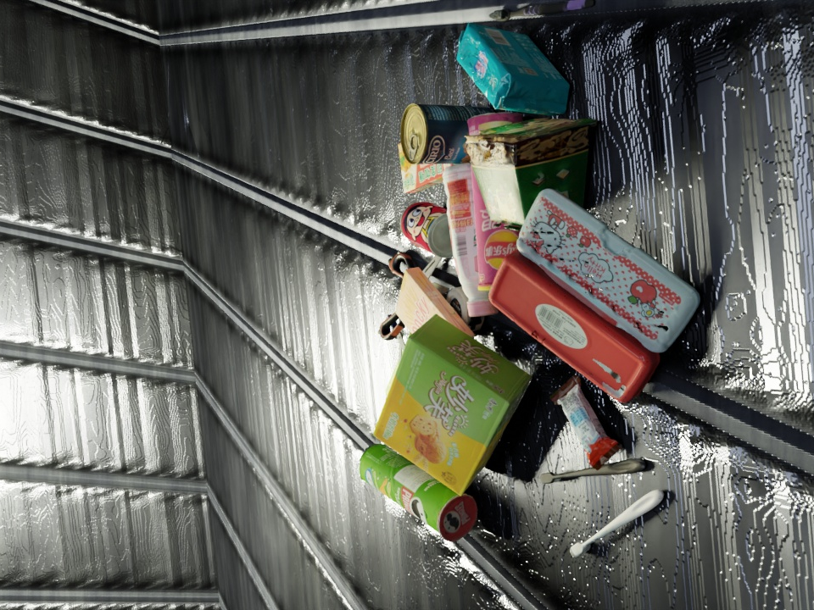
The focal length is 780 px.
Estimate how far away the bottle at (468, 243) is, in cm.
101.7
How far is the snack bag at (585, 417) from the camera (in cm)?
89.0
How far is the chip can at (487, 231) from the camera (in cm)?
95.4
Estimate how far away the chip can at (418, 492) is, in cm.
121.3
